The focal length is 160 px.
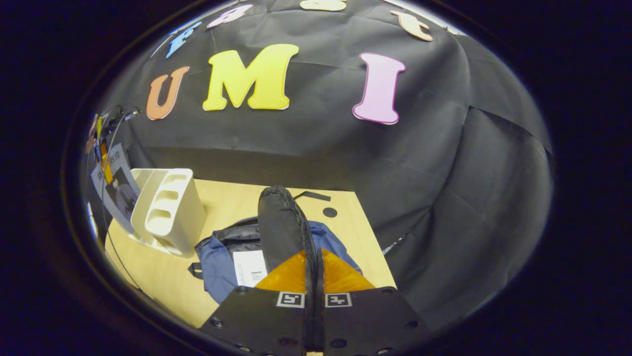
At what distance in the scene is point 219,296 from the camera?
25.9cm

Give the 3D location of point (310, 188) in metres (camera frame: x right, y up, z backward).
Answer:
(-0.010, 0.026, -0.718)

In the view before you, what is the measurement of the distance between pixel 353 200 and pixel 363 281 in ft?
2.095

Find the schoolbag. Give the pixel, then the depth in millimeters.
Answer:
[217, 261], 339 millimeters

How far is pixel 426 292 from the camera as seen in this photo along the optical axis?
0.560 metres

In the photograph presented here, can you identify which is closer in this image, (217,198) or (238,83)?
(238,83)

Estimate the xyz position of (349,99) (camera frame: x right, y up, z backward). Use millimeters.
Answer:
(123, 354, -450)

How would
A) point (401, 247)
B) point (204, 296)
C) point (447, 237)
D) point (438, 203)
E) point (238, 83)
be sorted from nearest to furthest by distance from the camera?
1. point (204, 296)
2. point (238, 83)
3. point (447, 237)
4. point (438, 203)
5. point (401, 247)

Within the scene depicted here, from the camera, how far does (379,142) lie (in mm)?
547

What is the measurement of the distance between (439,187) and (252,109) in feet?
2.990

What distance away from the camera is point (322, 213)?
0.612m

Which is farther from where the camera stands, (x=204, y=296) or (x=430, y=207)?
(x=430, y=207)

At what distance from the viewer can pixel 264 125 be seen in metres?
0.522

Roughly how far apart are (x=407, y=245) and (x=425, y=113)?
0.818 metres

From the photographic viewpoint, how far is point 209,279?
0.289 m

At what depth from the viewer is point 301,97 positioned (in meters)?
0.455

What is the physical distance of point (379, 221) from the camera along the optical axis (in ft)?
2.652

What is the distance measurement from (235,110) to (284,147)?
258 mm
